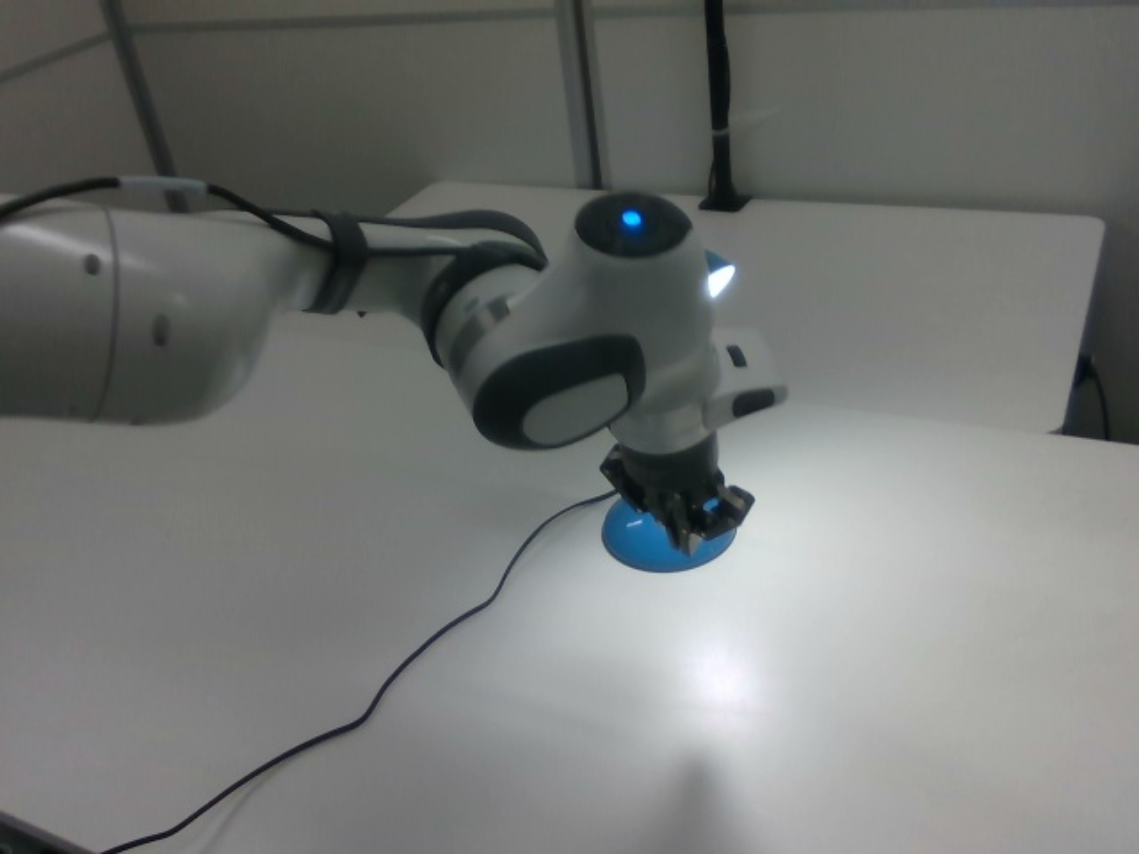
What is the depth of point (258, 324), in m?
0.560
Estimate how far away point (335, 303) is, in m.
0.690
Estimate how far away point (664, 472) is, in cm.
78.5
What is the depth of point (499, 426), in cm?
66.5
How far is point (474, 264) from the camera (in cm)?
69.4
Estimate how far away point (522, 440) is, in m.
0.671
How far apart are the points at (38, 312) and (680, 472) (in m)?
0.447
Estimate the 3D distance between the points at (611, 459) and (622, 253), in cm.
27.6
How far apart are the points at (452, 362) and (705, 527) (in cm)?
28.3
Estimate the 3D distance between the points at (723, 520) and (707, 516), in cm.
4.1
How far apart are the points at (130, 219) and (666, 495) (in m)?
0.465
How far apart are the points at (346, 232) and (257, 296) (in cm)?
12.4
